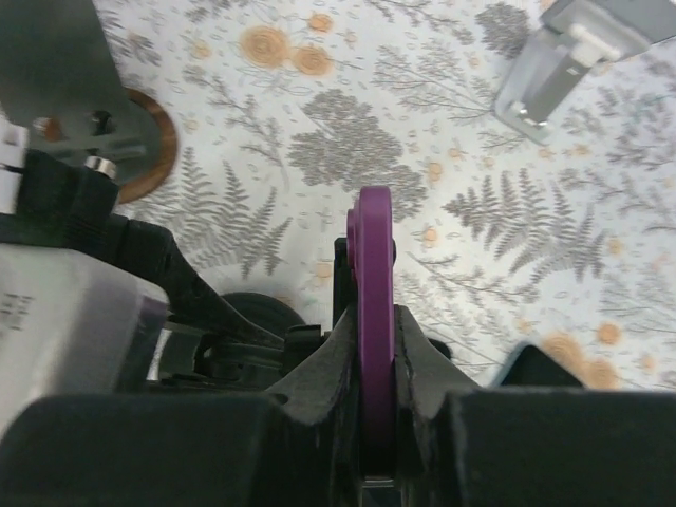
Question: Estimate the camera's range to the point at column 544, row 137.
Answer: about 15.6 inches

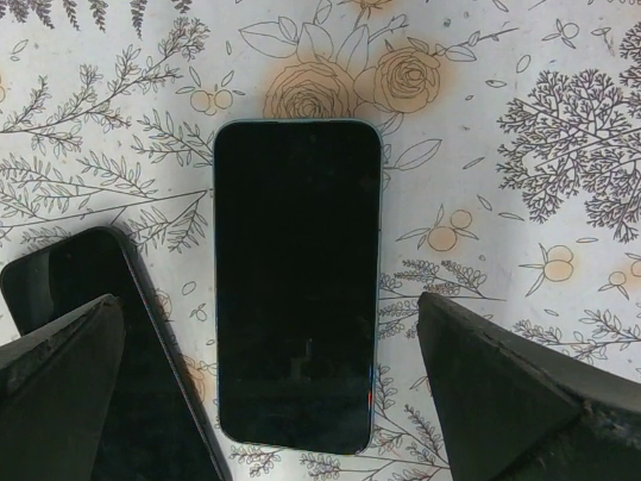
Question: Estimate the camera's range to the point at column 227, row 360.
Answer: about 9.1 inches

